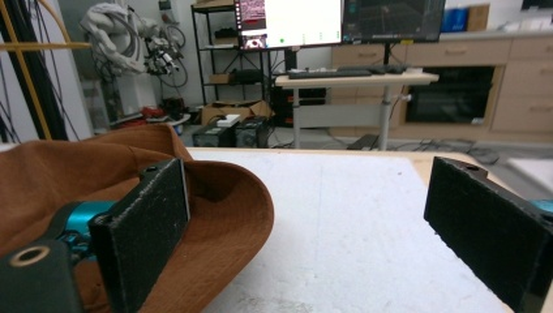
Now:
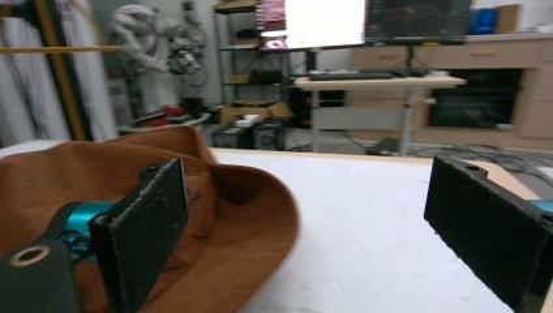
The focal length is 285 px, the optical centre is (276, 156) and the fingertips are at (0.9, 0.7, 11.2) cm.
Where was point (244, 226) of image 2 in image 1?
[220, 222]
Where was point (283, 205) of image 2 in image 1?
[259, 199]
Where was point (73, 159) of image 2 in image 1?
[35, 158]
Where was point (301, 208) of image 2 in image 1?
[277, 201]
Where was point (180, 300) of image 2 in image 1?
[154, 297]
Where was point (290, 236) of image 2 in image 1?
[264, 229]
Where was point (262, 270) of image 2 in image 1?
[236, 263]
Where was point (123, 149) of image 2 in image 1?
[92, 147]
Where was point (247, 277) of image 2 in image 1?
[220, 270]
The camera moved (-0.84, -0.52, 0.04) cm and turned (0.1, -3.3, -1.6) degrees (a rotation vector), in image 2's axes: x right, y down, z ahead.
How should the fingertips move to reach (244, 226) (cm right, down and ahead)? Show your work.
Match in image 1: (220, 222)
Lens distortion: small
With the camera's turn undone = (220, 222) rotated by (-0.1, 3.3, 1.6) degrees = (235, 221)
Parallax in x = 235 - 244 = -9 px, too small to triangulate
Depth ≈ 26.0 cm
Right of the camera = (x - centre x) · depth / focal length = (244 - 276) · 26.0 / 285 = -2.9 cm
Down from the camera = (y - centre y) · depth / focal length = (226 - 156) · 26.0 / 285 = 6.4 cm
From the fingertips = (right, down, depth) - fingertips = (-2.9, 6.4, 26.0) - (0.9, 0.7, 11.2) = (-3.8, 5.7, 14.8) cm
Between the fingers? no
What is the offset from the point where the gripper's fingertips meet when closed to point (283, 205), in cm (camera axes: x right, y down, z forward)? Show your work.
Match in image 1: (259, 199)
Lens distortion: small
With the camera's turn undone = (259, 199) rotated by (-0.1, 3.3, 1.6) degrees = (274, 199)
Parallax in x = 274 - 283 = -9 px, too small to triangulate
Depth ≈ 24.1 cm
Right of the camera = (x - centre x) · depth / focal length = (283 - 276) · 24.1 / 285 = 0.6 cm
Down from the camera = (y - centre y) · depth / focal length = (205 - 156) · 24.1 / 285 = 4.1 cm
From the fingertips = (right, down, depth) - fingertips = (0.6, 4.1, 24.1) - (0.9, 0.7, 11.2) = (-0.3, 3.4, 12.9) cm
Between the fingers? no
